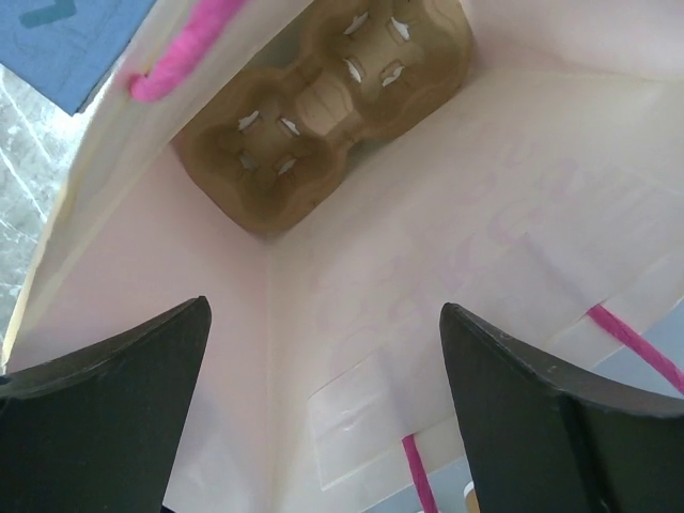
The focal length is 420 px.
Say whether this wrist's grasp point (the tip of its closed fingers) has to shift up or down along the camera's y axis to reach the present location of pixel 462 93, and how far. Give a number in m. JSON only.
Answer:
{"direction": "up", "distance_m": 0.136}

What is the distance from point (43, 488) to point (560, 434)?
0.284 feet

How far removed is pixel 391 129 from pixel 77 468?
0.937 feet

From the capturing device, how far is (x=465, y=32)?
0.289 metres

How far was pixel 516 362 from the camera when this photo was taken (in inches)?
3.50

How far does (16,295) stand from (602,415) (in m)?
0.461

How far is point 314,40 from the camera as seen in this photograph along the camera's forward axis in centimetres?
28.9

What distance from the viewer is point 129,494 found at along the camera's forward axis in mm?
95

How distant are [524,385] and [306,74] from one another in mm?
278

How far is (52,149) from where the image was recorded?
0.325m

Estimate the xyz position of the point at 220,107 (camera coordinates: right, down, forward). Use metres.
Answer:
(-0.083, -0.106, 0.290)

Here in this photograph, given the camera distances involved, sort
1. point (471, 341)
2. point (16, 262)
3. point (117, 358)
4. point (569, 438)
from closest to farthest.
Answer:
point (569, 438), point (117, 358), point (471, 341), point (16, 262)

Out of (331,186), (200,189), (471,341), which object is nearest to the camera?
(471,341)

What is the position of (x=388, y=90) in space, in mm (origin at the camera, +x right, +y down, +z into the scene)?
(36, -126, 311)

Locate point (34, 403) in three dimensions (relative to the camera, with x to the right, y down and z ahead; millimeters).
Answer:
(-48, 23, 65)

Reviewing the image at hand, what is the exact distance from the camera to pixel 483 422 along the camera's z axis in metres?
0.103

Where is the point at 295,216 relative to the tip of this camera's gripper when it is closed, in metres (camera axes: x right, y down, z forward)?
(-0.029, -0.051, 0.177)

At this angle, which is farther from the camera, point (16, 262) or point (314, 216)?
point (16, 262)

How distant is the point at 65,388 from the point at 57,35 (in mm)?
314

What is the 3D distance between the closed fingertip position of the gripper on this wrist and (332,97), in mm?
210

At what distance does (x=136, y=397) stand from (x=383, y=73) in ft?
0.928

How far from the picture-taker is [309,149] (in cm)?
33.1

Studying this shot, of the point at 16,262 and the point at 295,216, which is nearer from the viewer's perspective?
the point at 295,216

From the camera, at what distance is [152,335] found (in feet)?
0.348

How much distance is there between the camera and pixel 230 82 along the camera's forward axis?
28.1cm

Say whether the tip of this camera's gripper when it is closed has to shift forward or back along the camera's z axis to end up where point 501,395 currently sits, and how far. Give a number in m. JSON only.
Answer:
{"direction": "back", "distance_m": 0.057}
